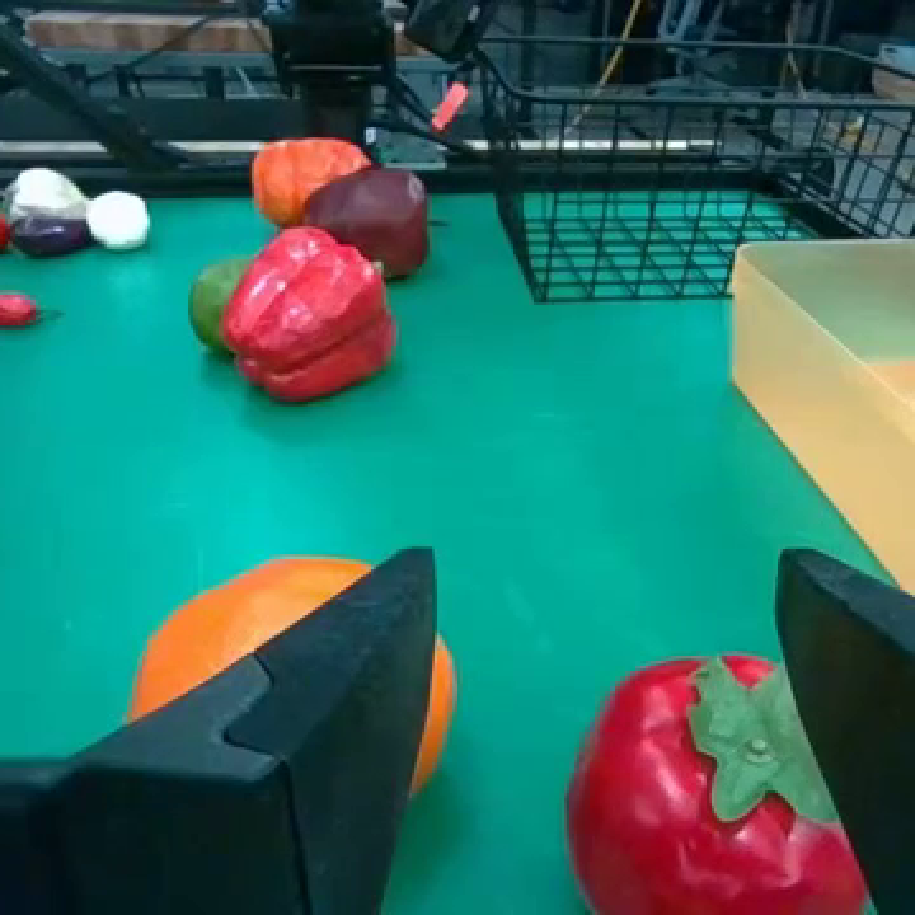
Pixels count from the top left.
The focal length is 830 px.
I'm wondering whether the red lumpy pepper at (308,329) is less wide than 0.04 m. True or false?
False.
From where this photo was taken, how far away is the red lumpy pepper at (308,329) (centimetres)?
About 37 cm.
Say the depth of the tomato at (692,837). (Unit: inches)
About 6 in.
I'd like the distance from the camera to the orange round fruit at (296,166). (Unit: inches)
About 21 in.
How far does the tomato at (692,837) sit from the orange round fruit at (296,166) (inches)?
About 20 in.
